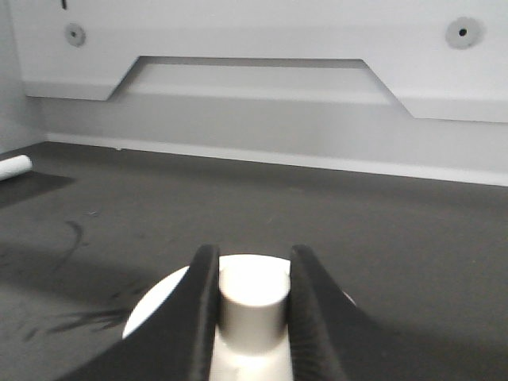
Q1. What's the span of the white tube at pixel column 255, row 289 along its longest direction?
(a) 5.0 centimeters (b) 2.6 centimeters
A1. (b)

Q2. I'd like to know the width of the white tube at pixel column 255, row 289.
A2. 1.7 centimeters

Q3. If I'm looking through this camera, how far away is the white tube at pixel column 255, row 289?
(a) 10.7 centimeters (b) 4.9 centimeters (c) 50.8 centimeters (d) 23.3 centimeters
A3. (a)

